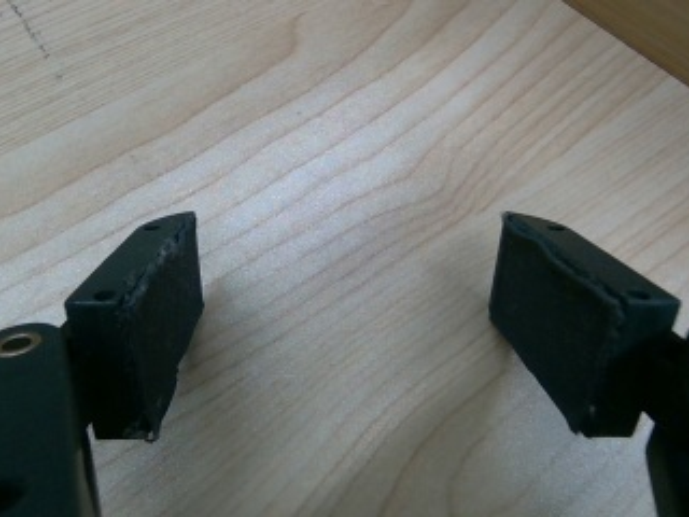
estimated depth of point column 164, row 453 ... 9cm
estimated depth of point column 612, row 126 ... 13cm
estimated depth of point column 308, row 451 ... 9cm
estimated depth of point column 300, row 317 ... 10cm
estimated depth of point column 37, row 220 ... 11cm
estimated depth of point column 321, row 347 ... 10cm
